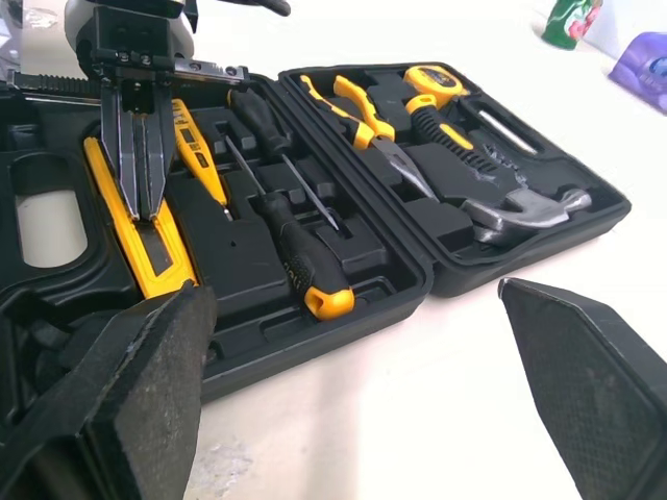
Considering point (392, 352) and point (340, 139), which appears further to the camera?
point (340, 139)

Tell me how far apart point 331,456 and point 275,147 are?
0.582ft

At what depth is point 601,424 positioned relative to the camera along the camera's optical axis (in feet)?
0.212

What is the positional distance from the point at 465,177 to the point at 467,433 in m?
0.164

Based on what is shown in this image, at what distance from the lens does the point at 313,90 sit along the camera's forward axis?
1.024 feet

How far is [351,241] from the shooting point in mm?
216

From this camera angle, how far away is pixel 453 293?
8.62 inches

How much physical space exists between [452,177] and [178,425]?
0.786 feet

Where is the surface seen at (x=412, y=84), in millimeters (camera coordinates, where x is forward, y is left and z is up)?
(354, -71, 144)

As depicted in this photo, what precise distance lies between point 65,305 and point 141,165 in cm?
7.4

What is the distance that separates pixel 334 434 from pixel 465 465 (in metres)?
0.056

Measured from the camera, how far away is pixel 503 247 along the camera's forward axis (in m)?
0.245

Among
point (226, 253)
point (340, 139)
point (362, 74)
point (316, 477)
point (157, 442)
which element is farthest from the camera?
point (362, 74)

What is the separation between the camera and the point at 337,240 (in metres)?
0.214

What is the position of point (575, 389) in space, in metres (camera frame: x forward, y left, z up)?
(0.071, -0.043, -0.024)

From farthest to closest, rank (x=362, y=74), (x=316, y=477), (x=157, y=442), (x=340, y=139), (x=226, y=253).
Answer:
(x=362, y=74) → (x=340, y=139) → (x=226, y=253) → (x=316, y=477) → (x=157, y=442)

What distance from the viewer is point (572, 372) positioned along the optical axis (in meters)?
0.072

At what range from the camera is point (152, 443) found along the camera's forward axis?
62 millimetres

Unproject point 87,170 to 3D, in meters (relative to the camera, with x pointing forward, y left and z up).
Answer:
(0.210, 0.125, 0.041)

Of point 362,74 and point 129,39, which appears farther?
point 362,74

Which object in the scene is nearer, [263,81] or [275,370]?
[275,370]

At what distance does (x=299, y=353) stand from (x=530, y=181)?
216 millimetres

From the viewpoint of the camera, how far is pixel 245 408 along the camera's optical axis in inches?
6.56
